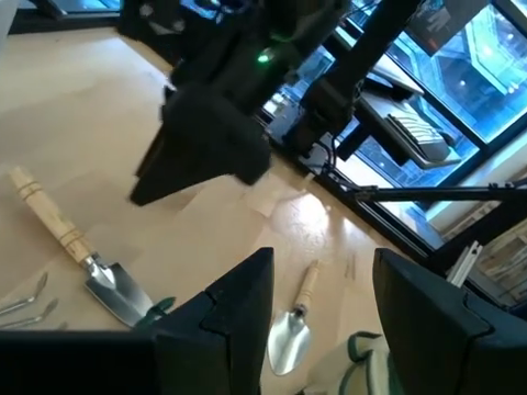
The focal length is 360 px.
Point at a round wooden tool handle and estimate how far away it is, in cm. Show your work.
Location: (63, 229)
Endpoints: (12, 169), (87, 257)
Span in the image = sqrt((87 - 12)**2 + (257 - 169)**2) = 116 px
Physical span ~ 9.0 cm
Depth = focal length * physical span / span in the image = 360 * 9.0 / 116 = 27.9 cm
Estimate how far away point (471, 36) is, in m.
2.95
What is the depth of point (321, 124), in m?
0.62
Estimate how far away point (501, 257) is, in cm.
349.2
